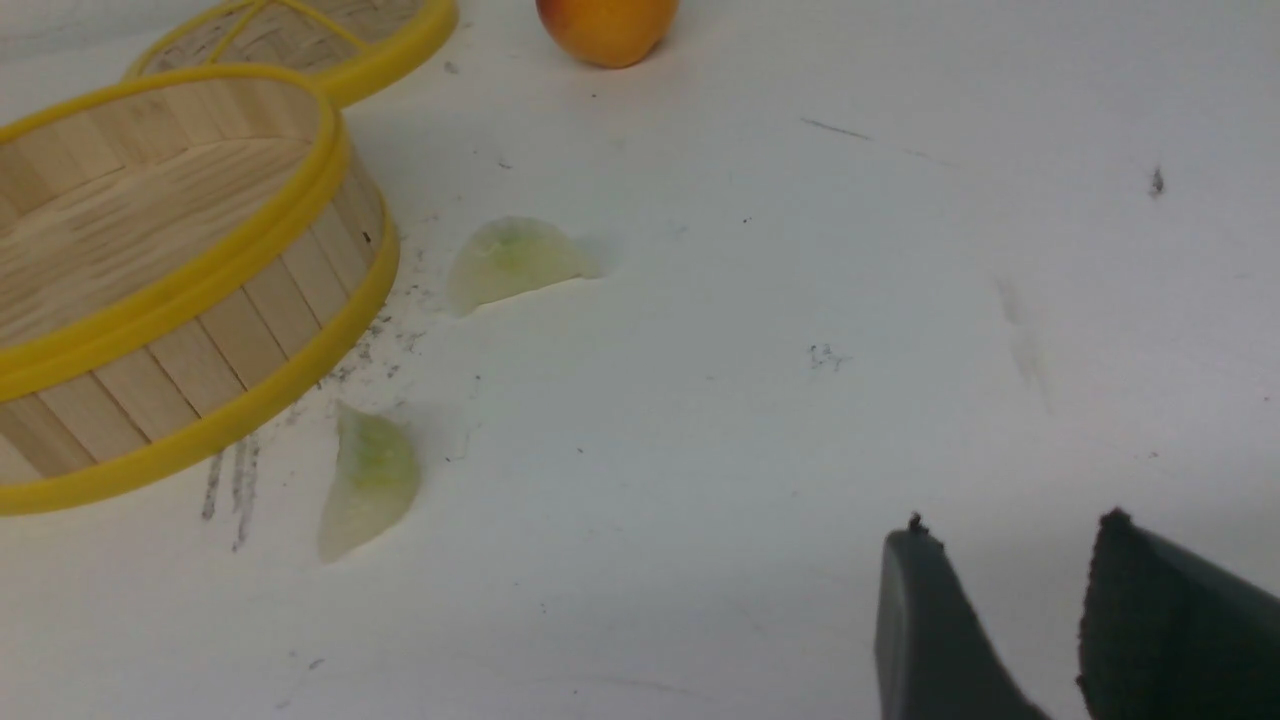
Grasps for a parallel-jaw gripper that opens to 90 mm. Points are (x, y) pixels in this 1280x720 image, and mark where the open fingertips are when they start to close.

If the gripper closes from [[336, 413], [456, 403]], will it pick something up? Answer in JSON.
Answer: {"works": false, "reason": "slips"}

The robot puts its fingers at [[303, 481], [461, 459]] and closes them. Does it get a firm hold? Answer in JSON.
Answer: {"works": true}

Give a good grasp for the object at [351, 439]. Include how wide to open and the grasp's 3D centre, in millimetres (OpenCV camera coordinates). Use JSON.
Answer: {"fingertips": [[318, 480], [445, 457]], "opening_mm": 45, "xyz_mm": [-95, 32, 312]}

